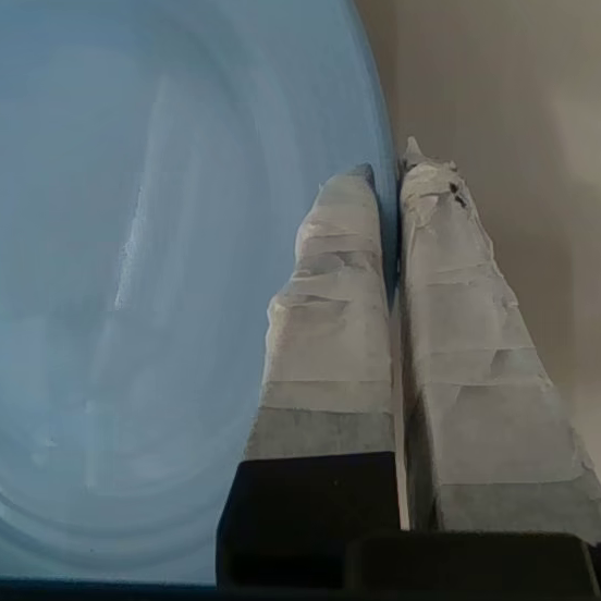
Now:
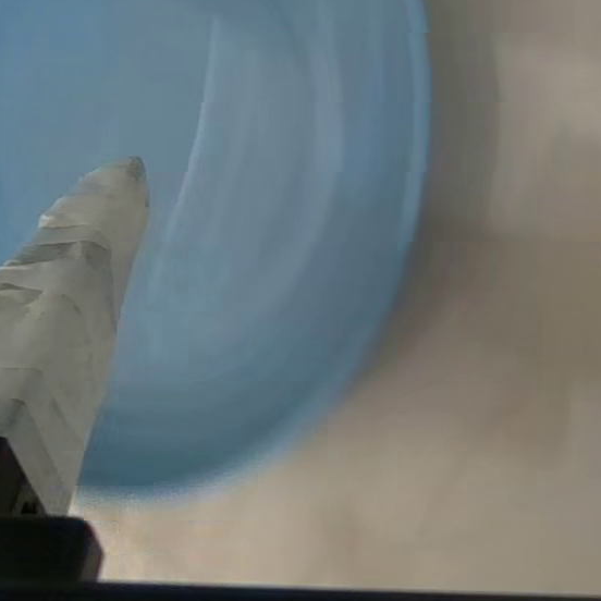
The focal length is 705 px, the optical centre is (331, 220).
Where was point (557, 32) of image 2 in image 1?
[600, 182]
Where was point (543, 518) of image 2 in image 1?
out of view
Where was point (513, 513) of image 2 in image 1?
out of view
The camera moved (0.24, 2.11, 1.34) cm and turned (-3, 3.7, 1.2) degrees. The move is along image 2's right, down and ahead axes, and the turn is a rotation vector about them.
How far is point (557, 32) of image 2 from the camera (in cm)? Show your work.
Same point in image 1: (600, 182)
Lens distortion: small
With the camera's turn undone = (600, 182) rotated by (3, -3.7, -1.2) degrees = (549, 141)
Parallax in y = 141 − 32 = 109 px
Pixels from centre = 141 − 220 = -79 px
Depth = (focal length × move down − pixels from centre × move ahead) ÷ parallax = (705 × 2.11 − (-79) × 1.34) ÷ 109 = (1487.55 − (-105.86)) ÷ 109 = 1593.41 ÷ 109 = 14.6 cm
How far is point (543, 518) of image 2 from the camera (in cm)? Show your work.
Same point in image 1: out of view, so can't triangulate
Depth ≈ 15.3 cm
